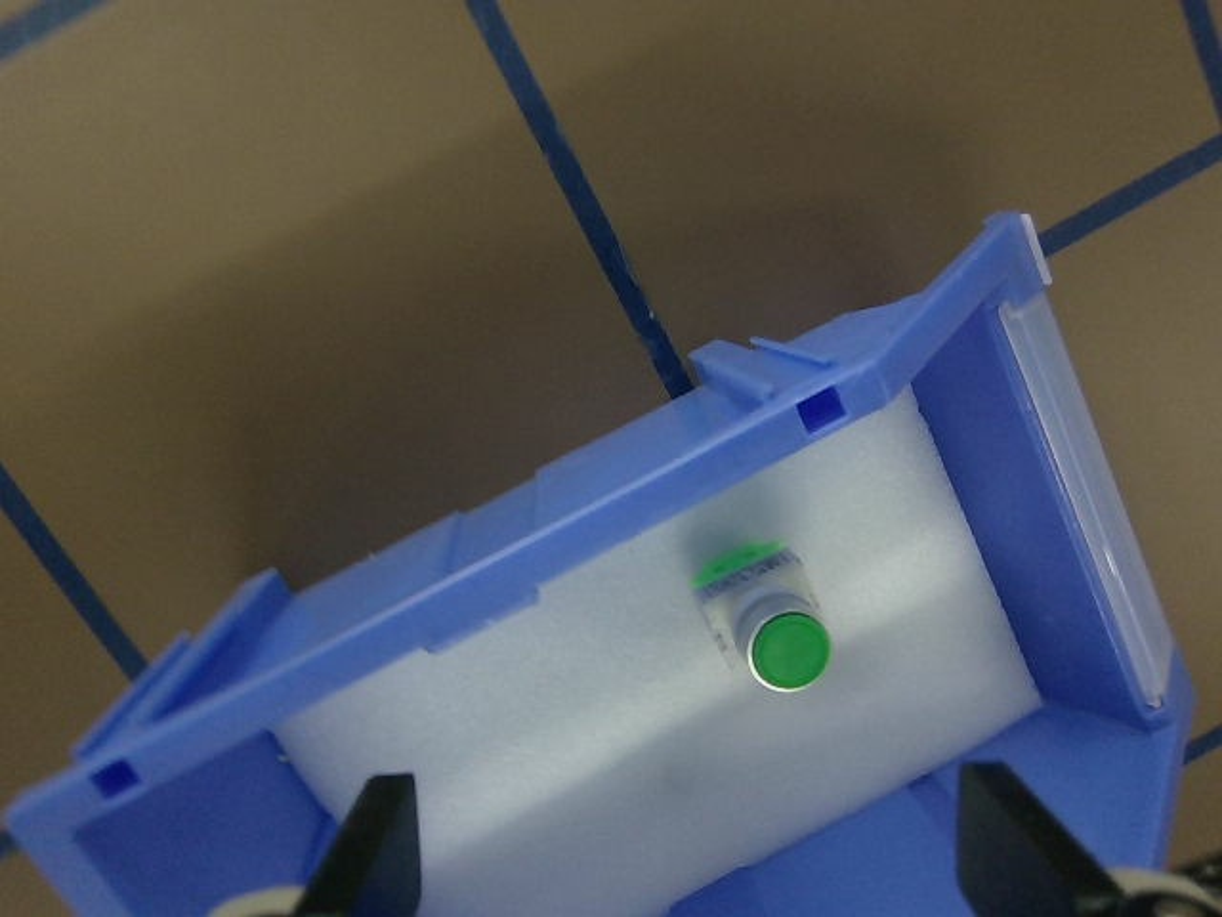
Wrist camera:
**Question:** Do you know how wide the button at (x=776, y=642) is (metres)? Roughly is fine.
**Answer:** 0.03 metres

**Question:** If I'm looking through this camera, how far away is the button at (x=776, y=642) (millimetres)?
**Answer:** 310 millimetres

